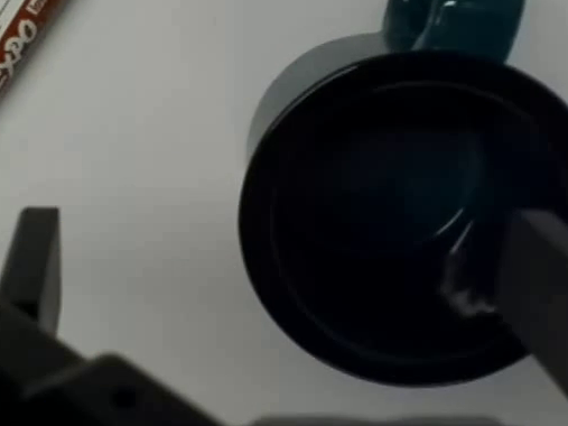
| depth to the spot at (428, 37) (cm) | 24.6 |
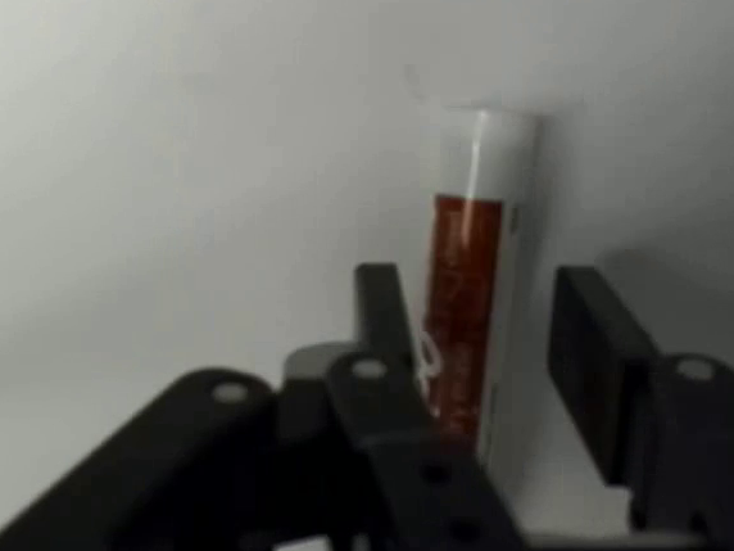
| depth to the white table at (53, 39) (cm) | 18.5 |
